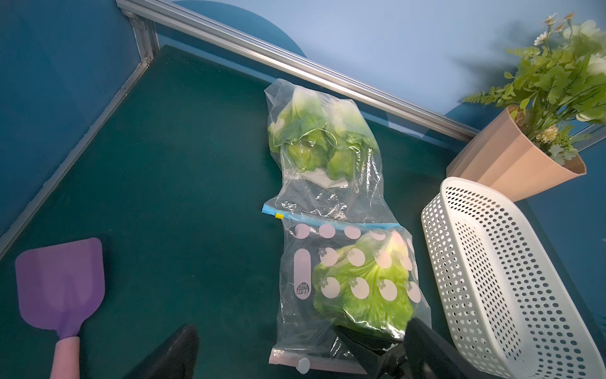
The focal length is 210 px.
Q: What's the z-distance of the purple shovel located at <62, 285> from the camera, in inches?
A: 9.3 inches or so.
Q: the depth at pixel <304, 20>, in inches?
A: I'd say 17.4 inches.
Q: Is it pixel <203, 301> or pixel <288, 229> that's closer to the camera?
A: Going with pixel <203, 301>.
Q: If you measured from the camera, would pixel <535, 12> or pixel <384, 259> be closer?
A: Pixel <384, 259> is in front.
